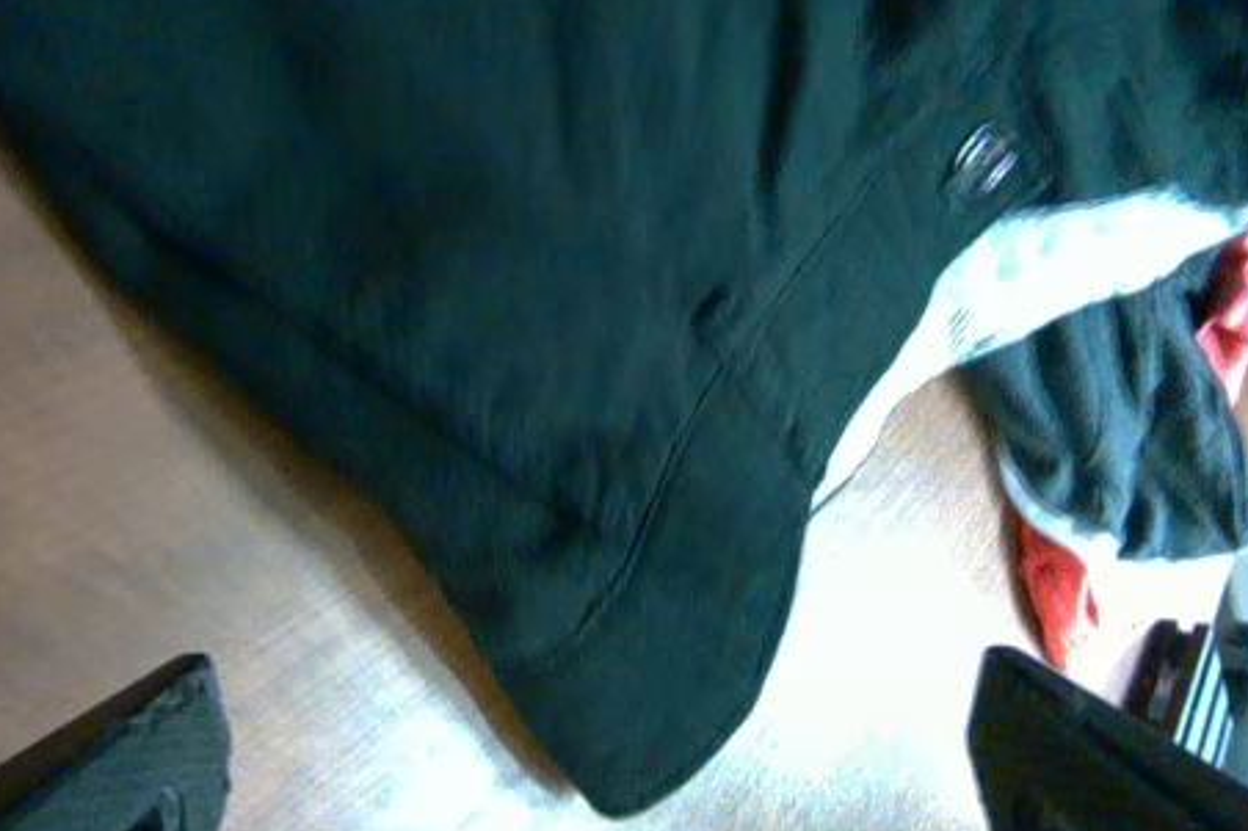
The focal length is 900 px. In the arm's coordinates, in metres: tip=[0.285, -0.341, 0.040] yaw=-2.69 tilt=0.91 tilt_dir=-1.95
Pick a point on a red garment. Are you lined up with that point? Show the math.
Red garment: at (1243, 302)
Spot straight below the gripper: (351, 633)
Gap right in the image ≈ 0.422 m
Gap up in the image ≈ 0.107 m
Image right, in the arm's axes = (cos(yaw), sin(yaw)) = (cos(-2.69), sin(-2.69)) = (-0.900, -0.436)
Image up, in the arm's axes = (-sin(yaw), cos(yaw)) = (0.436, -0.900)
Move = gap right * image right + gap up * image up = 0.422 * (-0.900, -0.436) + 0.107 * (0.436, -0.900) = (-0.333, -0.280) m
Goal = tip + move = (0.285, -0.341) + (-0.333, -0.280) = (-0.048, -0.621) m
Distance to move = sqrt((-0.333)^2 + (-0.280)^2) = 0.435 m
Lined up (within 0.02 m)? 0.435 >= 0.02, so no
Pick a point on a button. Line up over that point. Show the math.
Button: at (984, 161)
Spot straight below the gripper: (351, 633)
Gap right in the image ≈ 0.172 m
Gap up in the image ≈ 0.111 m
Image right, in the arm's axes = (cos(yaw), sin(yaw)) = (cos(-2.69), sin(-2.69)) = (-0.900, -0.436)
Image up, in the arm's axes = (-sin(yaw), cos(yaw)) = (0.436, -0.900)
Move = gap right * image right + gap up * image up = 0.172 * (-0.900, -0.436) + 0.111 * (0.436, -0.900) = (-0.106, -0.175) m
Goal = tip + move = (0.285, -0.341) + (-0.106, -0.175) = (0.179, -0.516) m
Distance to move = sqrt((-0.106)^2 + (-0.175)^2) = 0.205 m
Lined up before the move (within 0.02 m)? 0.205 >= 0.02, so no
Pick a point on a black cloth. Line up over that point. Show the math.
Black cloth: at (495, 147)
Spot straight below the gripper: (351, 633)
Gap right in the image ≈ 0.017 m
Gap up in the image ≈ 0.077 m
Image right, in the arm's axes = (cos(yaw), sin(yaw)) = (cos(-2.69), sin(-2.69)) = (-0.900, -0.436)
Image up, in the arm's axes = (-sin(yaw), cos(yaw)) = (0.436, -0.900)
Move = gap right * image right + gap up * image up = 0.017 * (-0.900, -0.436) + 0.077 * (0.436, -0.900) = (0.018, -0.077) m
Goal = tip + move = (0.285, -0.341) + (0.018, -0.077) = (0.303, -0.418) m
Distance to move = sqrt(0.018^2 + (-0.077)^2) = 0.079 m
Lined up before the move (within 0.02 m)? 0.079 >= 0.02, so no
